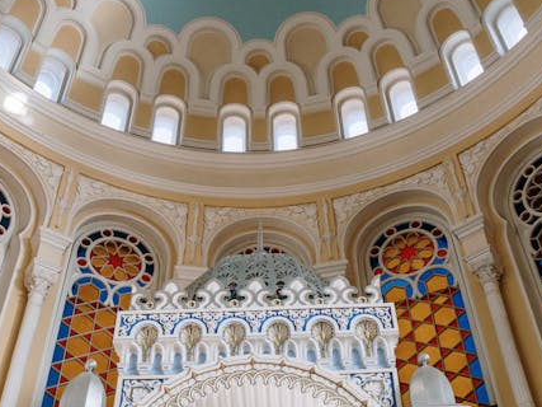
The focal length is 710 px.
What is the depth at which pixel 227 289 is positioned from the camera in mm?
7914

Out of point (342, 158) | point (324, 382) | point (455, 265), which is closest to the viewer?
point (324, 382)

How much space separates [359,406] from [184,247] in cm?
650

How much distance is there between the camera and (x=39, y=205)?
11.4m

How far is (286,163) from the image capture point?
1348cm

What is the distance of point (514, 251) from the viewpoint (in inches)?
414

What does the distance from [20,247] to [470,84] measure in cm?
780

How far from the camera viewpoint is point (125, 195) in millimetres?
12518

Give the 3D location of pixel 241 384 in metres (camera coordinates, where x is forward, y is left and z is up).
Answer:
(6.40, 0.26, -1.62)

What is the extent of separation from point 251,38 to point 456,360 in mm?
7980

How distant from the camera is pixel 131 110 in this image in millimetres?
13950

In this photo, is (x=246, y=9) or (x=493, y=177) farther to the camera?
(x=246, y=9)

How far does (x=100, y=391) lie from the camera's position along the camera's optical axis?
21.0 feet

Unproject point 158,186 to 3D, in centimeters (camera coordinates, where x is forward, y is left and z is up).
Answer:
(1280, 204, 31)

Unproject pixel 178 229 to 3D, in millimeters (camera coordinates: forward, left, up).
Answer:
(12451, 1629, -456)

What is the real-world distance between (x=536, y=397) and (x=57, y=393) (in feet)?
20.8

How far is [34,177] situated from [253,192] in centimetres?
392

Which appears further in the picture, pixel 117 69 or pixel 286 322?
pixel 117 69

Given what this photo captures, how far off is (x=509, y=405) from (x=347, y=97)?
23.5 ft

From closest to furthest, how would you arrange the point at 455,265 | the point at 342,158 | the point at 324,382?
the point at 324,382 → the point at 455,265 → the point at 342,158

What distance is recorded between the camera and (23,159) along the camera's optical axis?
37.5ft

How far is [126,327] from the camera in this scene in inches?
272

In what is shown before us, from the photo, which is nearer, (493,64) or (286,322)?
(286,322)
